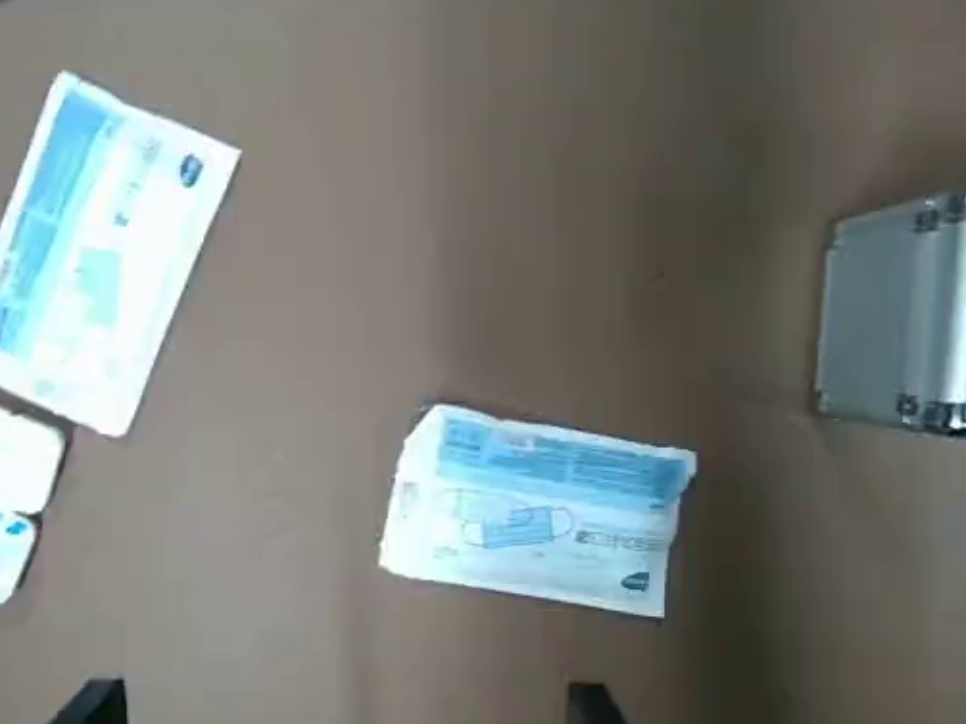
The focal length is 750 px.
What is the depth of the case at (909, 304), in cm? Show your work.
True size ≈ 15.6 cm
Endpoints: (909, 202), (909, 429)
Apparent size = 429 - 202 = 227 px
Distance from the camera = focal length × true size / apparent size = 750 × 15.6 / 227 = 51.5 cm
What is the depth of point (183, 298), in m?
0.593
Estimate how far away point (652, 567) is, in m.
0.629
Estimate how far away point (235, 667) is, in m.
0.635
